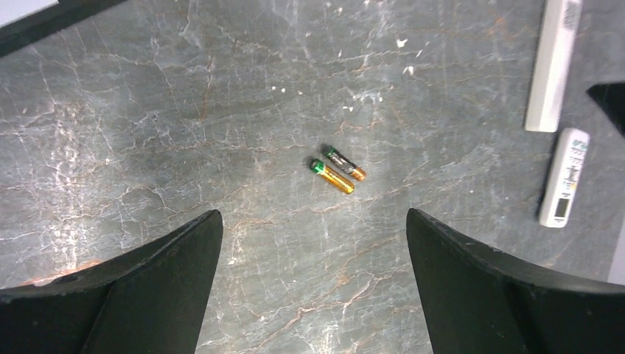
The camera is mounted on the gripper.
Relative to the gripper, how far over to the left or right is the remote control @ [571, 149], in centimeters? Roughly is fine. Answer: Estimate: 33 centimeters right.
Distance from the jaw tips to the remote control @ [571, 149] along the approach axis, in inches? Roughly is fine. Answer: The remote control @ [571, 149] is 8 inches ahead.
